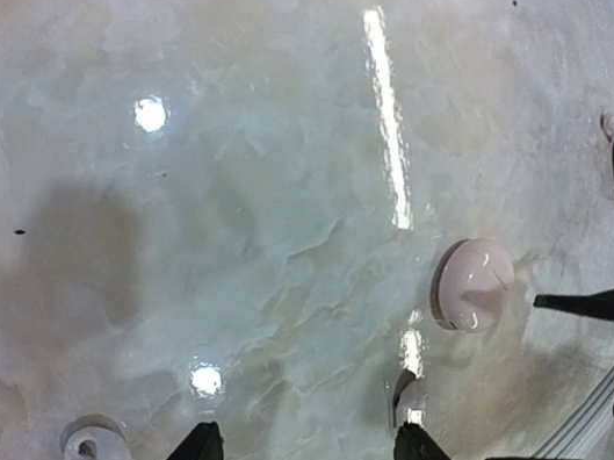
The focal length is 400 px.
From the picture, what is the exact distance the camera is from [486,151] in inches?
7.80

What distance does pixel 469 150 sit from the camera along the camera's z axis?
0.191 metres

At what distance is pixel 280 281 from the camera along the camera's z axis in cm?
15.2

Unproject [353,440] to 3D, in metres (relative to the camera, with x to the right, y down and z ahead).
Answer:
(0.024, 0.107, 0.181)

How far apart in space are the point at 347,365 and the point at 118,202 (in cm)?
11.9

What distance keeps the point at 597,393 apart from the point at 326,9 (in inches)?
19.37

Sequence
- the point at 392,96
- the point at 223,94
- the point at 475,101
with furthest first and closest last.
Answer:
the point at 475,101 > the point at 392,96 > the point at 223,94

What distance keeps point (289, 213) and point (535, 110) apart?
18.2 cm

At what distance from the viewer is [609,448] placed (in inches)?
18.77

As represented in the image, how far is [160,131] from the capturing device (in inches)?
4.90

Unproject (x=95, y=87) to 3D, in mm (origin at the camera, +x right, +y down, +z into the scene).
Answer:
(-70, -47, 112)

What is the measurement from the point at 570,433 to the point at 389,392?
330 mm

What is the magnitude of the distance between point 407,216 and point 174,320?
11.0 cm

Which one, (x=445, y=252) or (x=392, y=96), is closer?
(x=392, y=96)

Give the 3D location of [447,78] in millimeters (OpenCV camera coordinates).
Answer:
(70, -76, 179)

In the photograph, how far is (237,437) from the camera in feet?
0.496

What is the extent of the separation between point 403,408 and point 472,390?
61mm

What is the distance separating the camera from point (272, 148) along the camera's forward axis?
14.4 cm

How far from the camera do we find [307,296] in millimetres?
158

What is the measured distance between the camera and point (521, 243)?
22.4 cm

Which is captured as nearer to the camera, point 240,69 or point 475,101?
point 240,69

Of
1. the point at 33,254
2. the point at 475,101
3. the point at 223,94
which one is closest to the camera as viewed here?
the point at 33,254
